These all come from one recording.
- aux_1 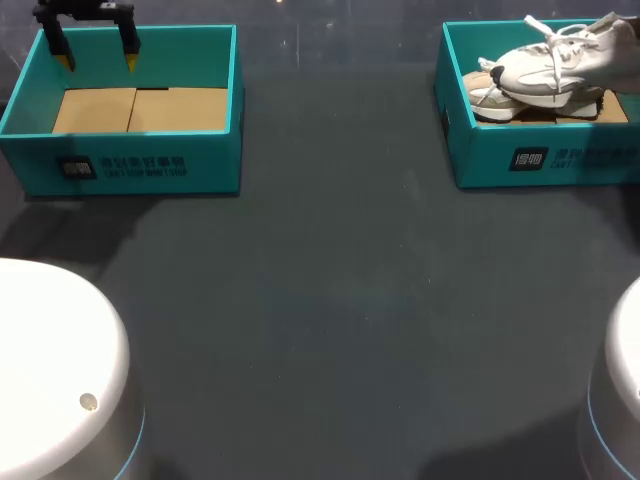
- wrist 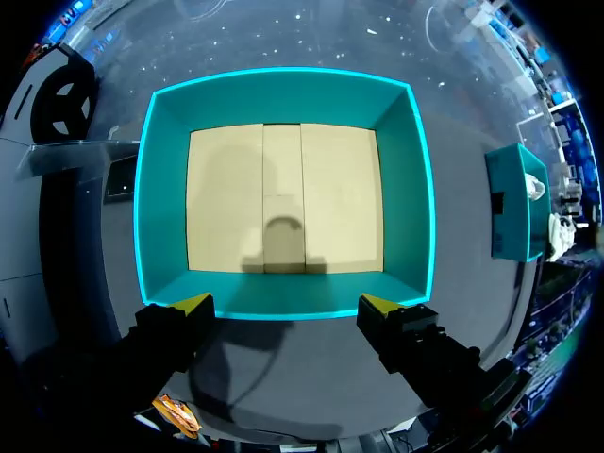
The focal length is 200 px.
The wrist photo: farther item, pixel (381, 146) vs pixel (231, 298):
pixel (381, 146)
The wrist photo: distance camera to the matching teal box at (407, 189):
25.4 cm
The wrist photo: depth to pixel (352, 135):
33.2 cm
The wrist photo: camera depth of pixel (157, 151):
22.5 cm
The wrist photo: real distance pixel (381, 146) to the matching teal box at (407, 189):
11.1 cm
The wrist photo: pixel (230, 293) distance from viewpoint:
24.1 cm
